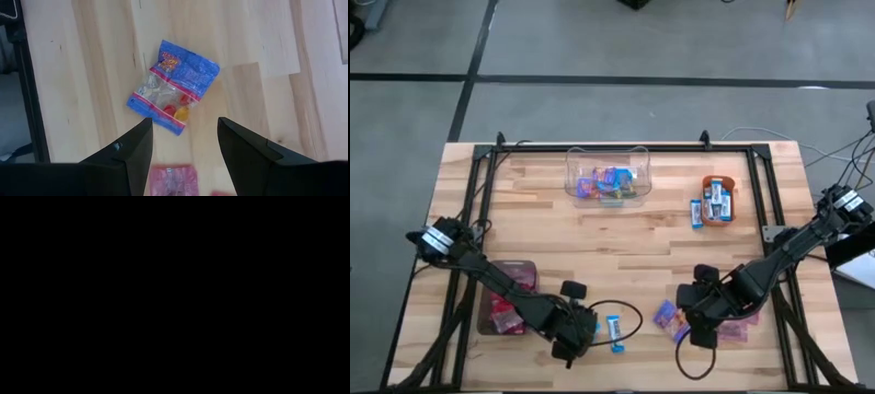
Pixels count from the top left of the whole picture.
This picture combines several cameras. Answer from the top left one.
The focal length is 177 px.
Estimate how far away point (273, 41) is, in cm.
19.7
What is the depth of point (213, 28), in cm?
20.3
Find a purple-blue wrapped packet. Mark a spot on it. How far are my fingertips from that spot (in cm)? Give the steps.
Where the fingertips would meet: at (190, 127), depth ~ 10.9 cm
Purple-blue wrapped packet: at (172, 85), depth ~ 20.0 cm
Ahead = object depth - fingertip depth = 20.0 - 10.9 = 9.1 cm
Right of the fingertips ~ -1.1 cm
Down from the fingertips ~ -3.1 cm
Distance = sqrt(ahead**2 + right**2 + down**2) = sqrt(9.1**2 + (-1.1)**2 + (-3.1)**2) = 9.7 cm
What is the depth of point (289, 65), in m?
0.197
